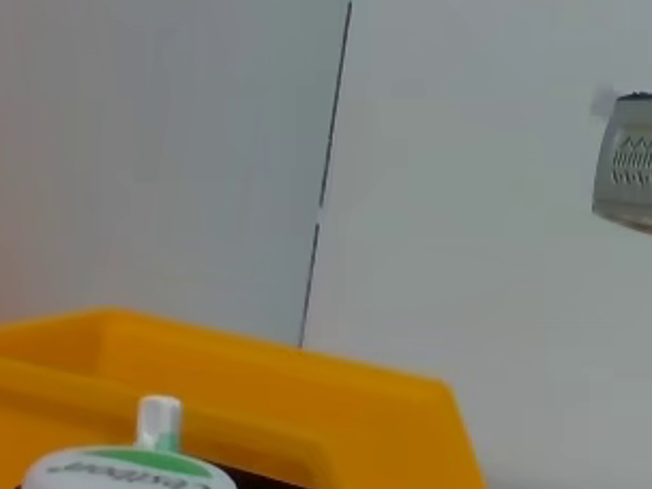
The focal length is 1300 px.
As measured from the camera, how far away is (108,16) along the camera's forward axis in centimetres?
68.0

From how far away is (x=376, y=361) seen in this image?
95.5cm

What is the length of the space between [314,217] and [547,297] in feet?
0.603

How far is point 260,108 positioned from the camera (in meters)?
0.856

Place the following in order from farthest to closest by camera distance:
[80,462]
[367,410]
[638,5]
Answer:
[638,5] → [367,410] → [80,462]

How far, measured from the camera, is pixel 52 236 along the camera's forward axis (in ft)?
2.201

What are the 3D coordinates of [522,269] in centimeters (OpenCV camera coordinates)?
(13.7, 1.7, 90.7)

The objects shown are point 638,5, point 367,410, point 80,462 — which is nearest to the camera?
point 80,462

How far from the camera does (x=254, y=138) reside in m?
0.854

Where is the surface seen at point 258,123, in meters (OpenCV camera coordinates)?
(-0.044, -0.080, 0.857)

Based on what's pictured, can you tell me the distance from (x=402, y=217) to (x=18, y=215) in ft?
1.193

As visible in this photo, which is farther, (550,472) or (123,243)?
(550,472)

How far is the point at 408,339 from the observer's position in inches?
37.22

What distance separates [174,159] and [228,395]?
18.6cm

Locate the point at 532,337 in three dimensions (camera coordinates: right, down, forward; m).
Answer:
(0.144, 0.065, 0.907)

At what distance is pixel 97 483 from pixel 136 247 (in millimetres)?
567

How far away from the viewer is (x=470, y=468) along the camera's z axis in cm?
59.3

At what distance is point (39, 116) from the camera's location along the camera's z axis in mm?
643

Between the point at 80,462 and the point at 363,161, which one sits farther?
the point at 363,161

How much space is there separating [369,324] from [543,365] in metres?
0.133

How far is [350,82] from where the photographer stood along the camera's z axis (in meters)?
0.954

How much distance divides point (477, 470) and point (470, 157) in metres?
0.367

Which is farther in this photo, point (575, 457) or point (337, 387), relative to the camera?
point (575, 457)
